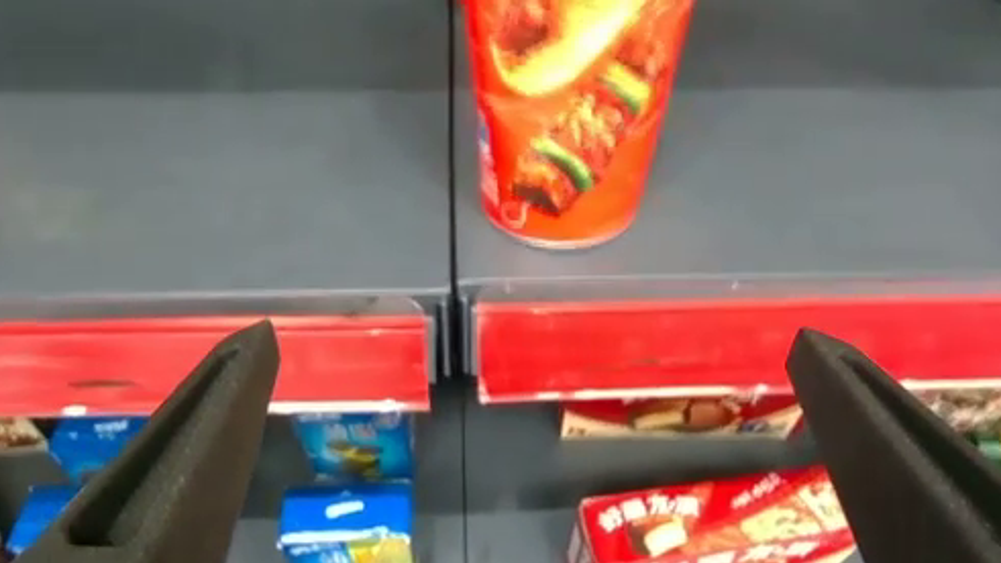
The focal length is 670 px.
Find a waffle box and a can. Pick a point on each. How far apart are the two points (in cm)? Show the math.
Waffle box: pixel (671, 543), depth ~ 50.7 cm
Can: pixel (571, 58), depth ~ 21.1 cm
Gap across the image ~ 25.9 cm
Depth gap = 50.7 - 21.1 = 29.6 cm
Distance = sqrt(gap across the image**2 + depth gap**2) = sqrt(25.9**2 + 29.6**2) = 39.3 cm
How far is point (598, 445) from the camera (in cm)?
67.2
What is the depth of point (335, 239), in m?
0.276
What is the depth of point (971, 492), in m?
0.084
